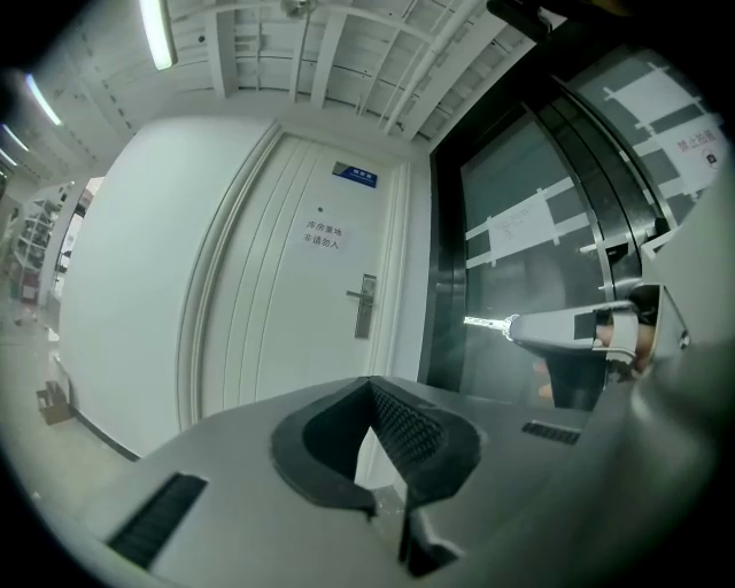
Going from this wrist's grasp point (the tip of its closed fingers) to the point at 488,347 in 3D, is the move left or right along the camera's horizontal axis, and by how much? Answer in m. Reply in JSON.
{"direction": "right", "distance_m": 0.537}

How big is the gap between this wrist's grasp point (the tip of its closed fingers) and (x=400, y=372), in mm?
846

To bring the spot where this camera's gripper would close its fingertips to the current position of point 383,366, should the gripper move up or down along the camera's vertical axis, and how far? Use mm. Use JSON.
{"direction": "down", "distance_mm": 315}

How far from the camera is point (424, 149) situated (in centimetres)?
119.6

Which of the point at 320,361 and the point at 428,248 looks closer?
the point at 320,361

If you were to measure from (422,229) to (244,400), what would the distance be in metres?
1.363

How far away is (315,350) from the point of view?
78.7 cm

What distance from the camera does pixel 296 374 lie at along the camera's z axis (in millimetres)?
745

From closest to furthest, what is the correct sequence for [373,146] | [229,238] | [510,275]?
[510,275]
[229,238]
[373,146]

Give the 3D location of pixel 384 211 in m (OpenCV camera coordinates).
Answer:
(0.096, -0.496, 0.996)

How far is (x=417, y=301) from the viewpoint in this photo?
37.24 inches

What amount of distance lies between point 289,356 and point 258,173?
1.027 meters

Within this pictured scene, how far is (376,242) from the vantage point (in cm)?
95.3

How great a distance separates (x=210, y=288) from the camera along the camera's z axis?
2.121 ft

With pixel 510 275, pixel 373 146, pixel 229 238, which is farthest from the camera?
pixel 373 146

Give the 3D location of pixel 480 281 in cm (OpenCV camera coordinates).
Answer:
(56.5, -5.7, 78.4)

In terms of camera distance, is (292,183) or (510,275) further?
(292,183)

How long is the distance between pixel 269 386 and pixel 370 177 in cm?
132.2

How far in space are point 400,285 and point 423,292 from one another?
0.163m

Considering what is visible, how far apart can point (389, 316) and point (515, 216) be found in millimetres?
777

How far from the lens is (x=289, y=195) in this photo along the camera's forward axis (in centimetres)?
83.6

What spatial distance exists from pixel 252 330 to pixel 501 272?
1176 millimetres

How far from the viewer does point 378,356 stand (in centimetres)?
83.0

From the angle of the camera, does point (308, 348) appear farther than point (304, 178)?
No

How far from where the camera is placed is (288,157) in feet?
2.803

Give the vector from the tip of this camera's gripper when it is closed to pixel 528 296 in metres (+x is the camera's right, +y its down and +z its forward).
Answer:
(0.617, -0.039, 0.424)

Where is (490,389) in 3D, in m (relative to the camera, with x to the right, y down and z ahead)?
(0.530, 0.419, 0.601)
